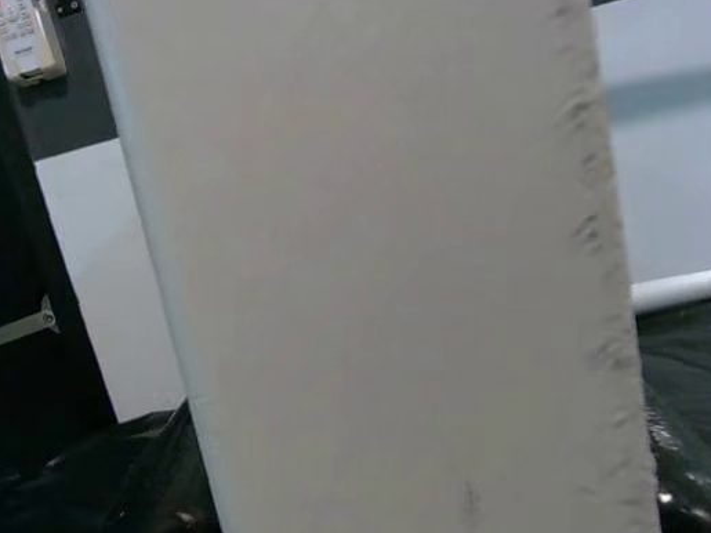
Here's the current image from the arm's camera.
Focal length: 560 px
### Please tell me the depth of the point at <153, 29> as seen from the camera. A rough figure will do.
5 cm

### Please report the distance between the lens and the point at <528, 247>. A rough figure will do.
5 cm

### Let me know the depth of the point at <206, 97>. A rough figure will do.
5 cm

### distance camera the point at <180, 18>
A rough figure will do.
5 cm

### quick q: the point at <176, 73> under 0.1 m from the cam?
Yes

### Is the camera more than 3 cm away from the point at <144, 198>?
Yes

